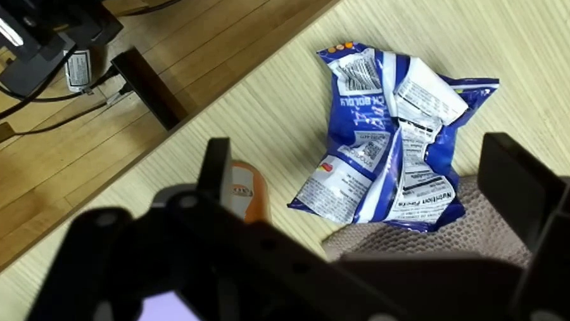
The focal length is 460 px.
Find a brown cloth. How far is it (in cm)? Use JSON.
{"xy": [482, 226], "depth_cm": 36.0}
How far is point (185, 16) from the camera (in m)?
1.05
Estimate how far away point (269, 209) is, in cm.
35.6
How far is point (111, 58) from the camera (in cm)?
106.7
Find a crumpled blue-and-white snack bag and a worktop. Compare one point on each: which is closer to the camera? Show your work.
Crumpled blue-and-white snack bag: pixel (391, 139), depth ~ 31.1 cm
Worktop: pixel (525, 5), depth ~ 34.9 cm
Compare the depths: 31.1 < 34.9
Closer to the camera: crumpled blue-and-white snack bag
